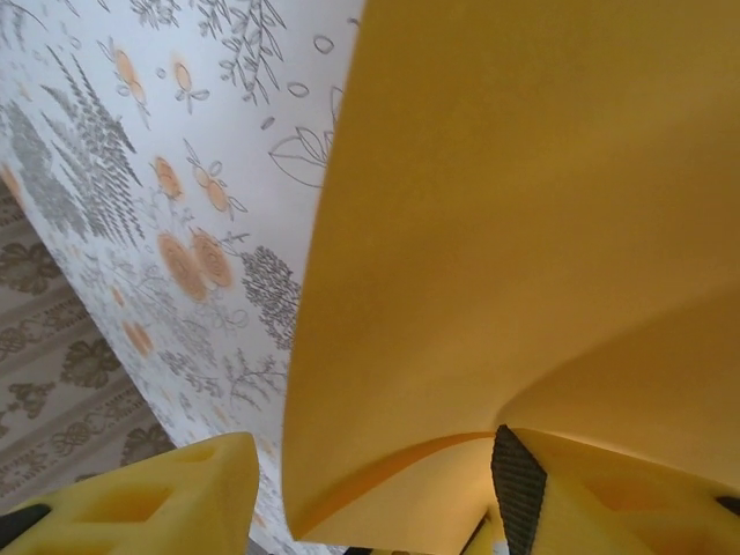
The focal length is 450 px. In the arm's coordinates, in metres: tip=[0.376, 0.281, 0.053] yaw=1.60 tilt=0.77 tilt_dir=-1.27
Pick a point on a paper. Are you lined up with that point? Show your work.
Paper: at (520, 231)
Going straight down, the gripper lands at: (475, 354)
Gap right in the image ~ 0.004 m
Gap up in the image ~ 0.036 m
Image right, in the arm's axes = (cos(yaw), sin(yaw)) = (cos(1.60), sin(1.60)) = (-0.029, 1.000)
Image up, in the arm's axes = (-sin(yaw), cos(yaw)) = (-1.000, -0.029)
Move = gap right * image right + gap up * image up = 0.004 * (-0.029, 1.000) + 0.036 * (-1.000, -0.029) = (-0.036, 0.003) m
Target = tip + move = (0.376, 0.281) + (-0.036, 0.003) = (0.340, 0.284) m
Distance to move = sqrt((-0.036)**2 + 0.003**2) = 0.036 m
Lined up (within 0.02 m)? 0.036 >= 0.02, so no
